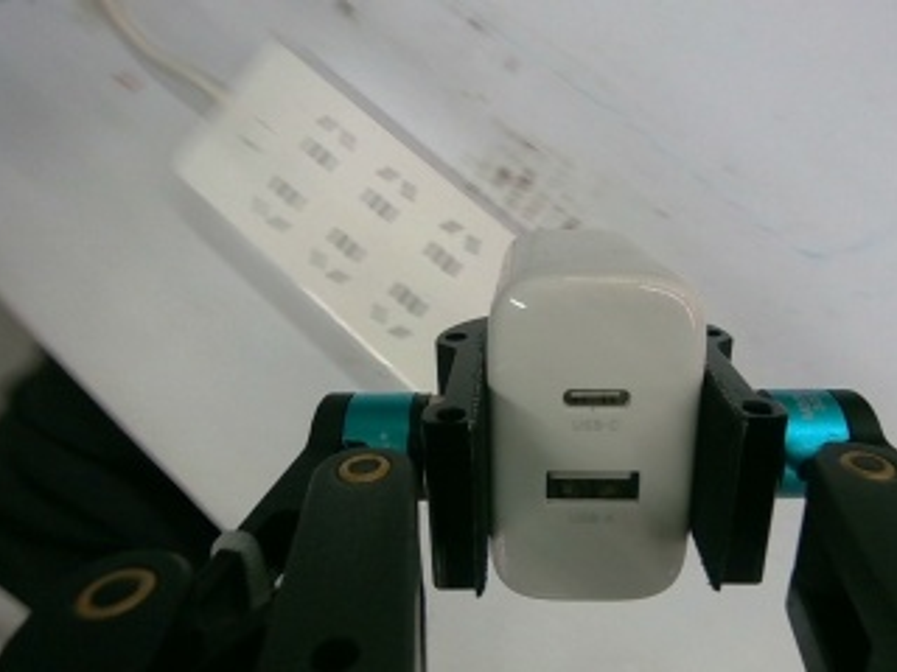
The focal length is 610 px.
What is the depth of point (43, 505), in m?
0.461
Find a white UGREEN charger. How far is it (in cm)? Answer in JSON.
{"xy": [595, 326], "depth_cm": 8.5}
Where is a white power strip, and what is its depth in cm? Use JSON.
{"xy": [357, 217], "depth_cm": 29.2}
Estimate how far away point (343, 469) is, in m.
0.072
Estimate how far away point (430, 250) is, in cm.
28.7
